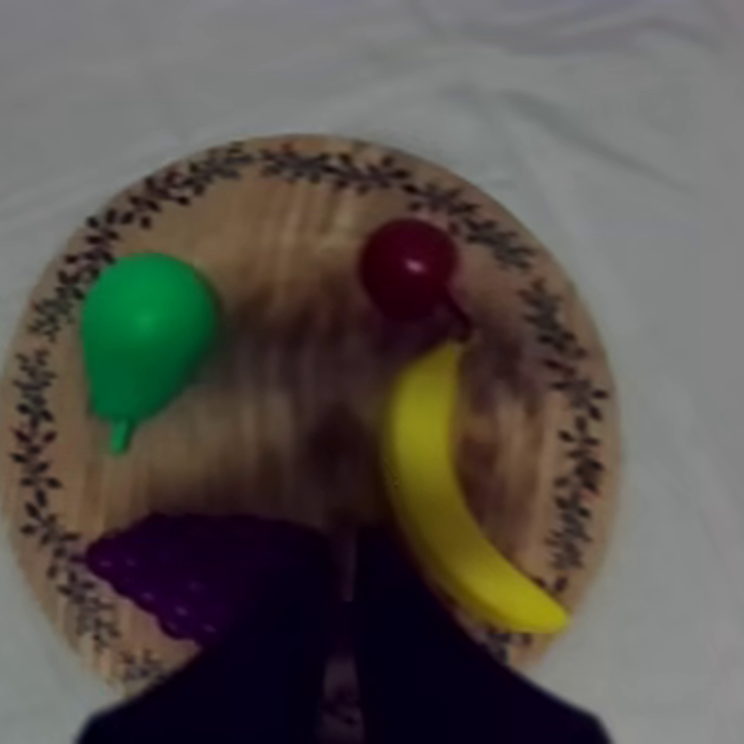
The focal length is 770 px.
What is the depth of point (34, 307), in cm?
35.4
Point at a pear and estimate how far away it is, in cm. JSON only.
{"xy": [147, 327], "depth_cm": 31.5}
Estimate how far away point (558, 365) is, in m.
0.37
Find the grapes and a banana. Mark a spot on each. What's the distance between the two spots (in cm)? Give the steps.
Grapes: at (185, 568), depth: about 30.3 cm
Banana: at (450, 505), depth: about 32.9 cm
Offset in the image plane: about 11.3 cm
Depth offset = 32.9 - 30.3 = 2.6 cm
Straight-line distance = sqrt(offset in the image plane^2 + depth offset^2) = sqrt(11.3^2 + 2.6^2) = 11.6 cm
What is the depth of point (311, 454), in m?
0.36
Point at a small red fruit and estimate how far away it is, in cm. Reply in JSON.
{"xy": [406, 264], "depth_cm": 34.3}
